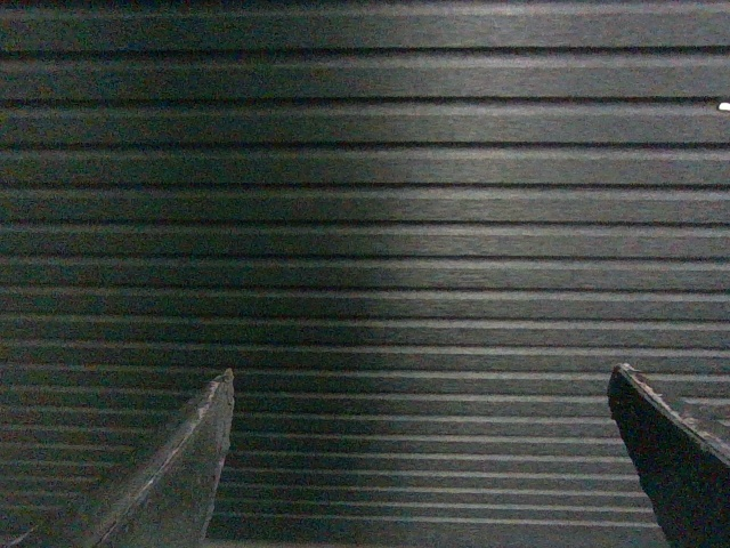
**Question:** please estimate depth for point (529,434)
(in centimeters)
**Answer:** 36.5 centimeters

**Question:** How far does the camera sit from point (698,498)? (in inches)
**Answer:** 2.8 inches

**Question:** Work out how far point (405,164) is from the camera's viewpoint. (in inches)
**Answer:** 10.2 inches

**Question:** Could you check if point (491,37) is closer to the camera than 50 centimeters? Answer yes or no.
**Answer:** Yes

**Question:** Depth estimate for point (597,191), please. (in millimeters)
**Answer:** 264 millimeters

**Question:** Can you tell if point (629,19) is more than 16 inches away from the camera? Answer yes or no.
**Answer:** No

